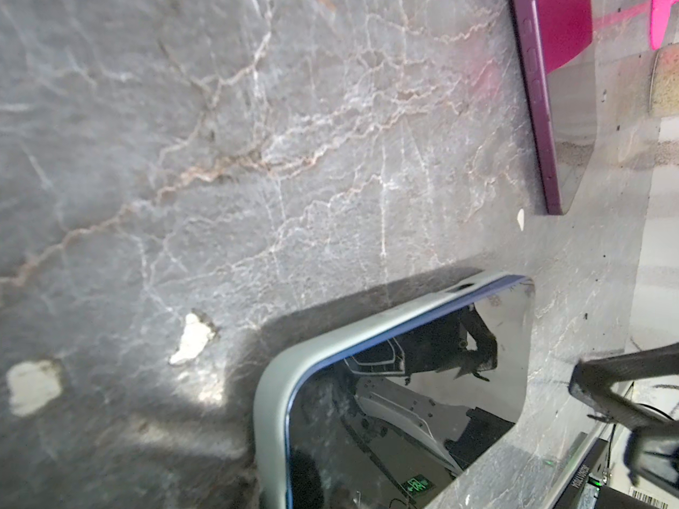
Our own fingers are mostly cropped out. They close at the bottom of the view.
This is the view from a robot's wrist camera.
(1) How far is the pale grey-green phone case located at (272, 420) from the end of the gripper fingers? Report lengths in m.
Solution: The pale grey-green phone case located at (272, 420) is 0.024 m away.
